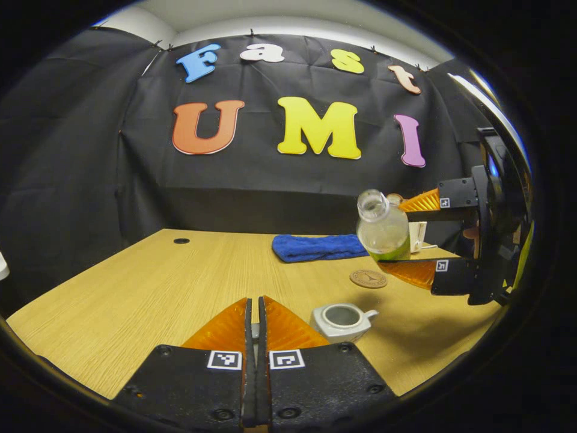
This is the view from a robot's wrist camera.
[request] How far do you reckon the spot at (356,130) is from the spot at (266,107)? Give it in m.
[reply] 0.37 meters
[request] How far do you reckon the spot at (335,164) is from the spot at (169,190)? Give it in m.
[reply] 0.64 meters
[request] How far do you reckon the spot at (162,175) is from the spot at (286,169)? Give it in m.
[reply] 0.48 meters
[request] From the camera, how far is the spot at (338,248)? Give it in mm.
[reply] 489 millimeters
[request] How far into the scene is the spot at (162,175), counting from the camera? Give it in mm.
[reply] 611 millimeters
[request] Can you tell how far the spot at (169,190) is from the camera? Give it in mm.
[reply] 621 millimeters
